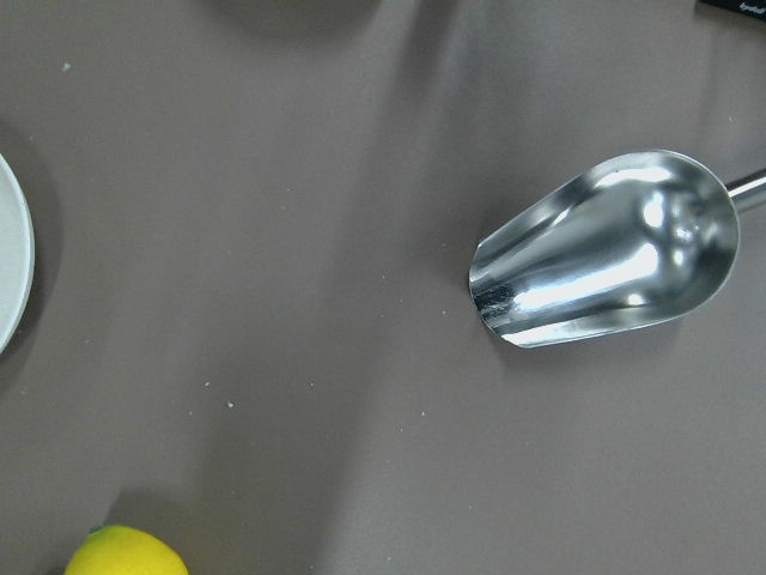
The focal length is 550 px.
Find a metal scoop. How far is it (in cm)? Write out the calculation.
Pixel: (631, 244)
Edges: (604, 162), (637, 328)
Apparent size = sqrt((637 - 604)^2 + (328 - 162)^2) = 169 px
Real size ≈ 9.6 cm
Distance from the camera = focal length * real size / apparent size = 550 * 9.6 / 169 = 31.2 cm
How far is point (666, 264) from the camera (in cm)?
31.9
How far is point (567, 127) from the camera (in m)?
0.354
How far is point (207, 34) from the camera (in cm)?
36.5
